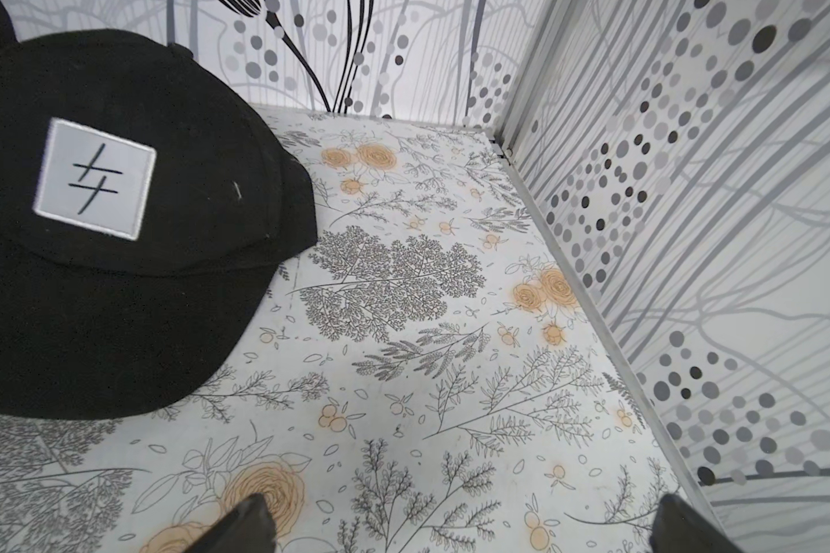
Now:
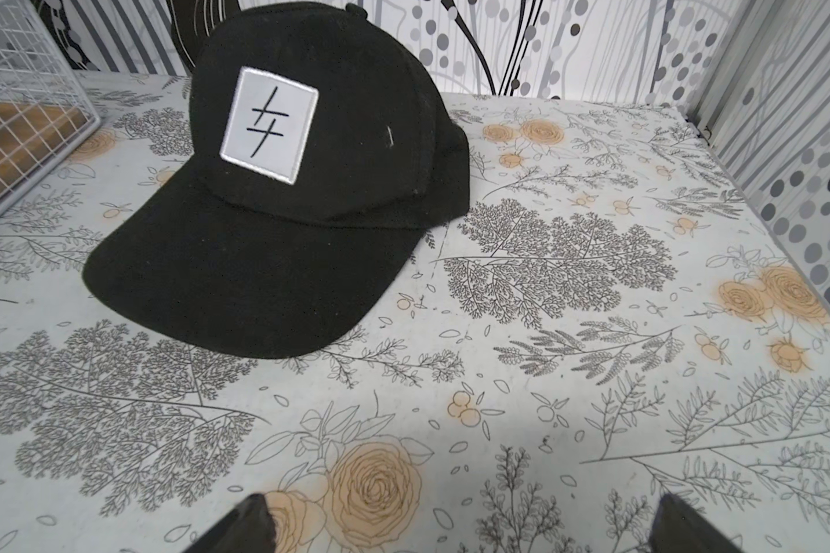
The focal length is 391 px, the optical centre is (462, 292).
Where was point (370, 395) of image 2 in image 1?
[247, 424]
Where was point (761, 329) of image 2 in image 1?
[538, 317]
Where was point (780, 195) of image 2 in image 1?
[556, 206]
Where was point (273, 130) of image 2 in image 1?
[104, 186]
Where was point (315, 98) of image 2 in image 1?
[153, 156]
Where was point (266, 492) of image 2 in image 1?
[161, 530]
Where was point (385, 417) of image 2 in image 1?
[265, 440]
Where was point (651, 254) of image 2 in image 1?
[468, 267]
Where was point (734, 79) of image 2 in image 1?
[525, 111]
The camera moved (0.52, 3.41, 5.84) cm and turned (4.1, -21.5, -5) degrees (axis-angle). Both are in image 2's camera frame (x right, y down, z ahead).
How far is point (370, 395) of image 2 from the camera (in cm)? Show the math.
Match in image 1: (247, 424)
Lens distortion: small, but non-square pixels can throw off triangulation
Depth by eye ~ 19.2 cm
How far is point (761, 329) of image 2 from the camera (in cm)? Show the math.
Match in image 1: (538, 317)
Lens distortion: small
Without the rotation = (538, 317) rotated by (-4.1, 21.5, 5) degrees = (708, 367)
Disparity in x = 708 - 761 = -53 px
Pixels from centre = 708 - 462 = 246 px
Depth = (focal length * move right - pixels from centre * move ahead) / disparity = (391 * 0.52 - 246 * 5.84) / (-53) = (203.32 - 1436.64) / (-53) = -1233.32 / (-53) = 23.3 cm
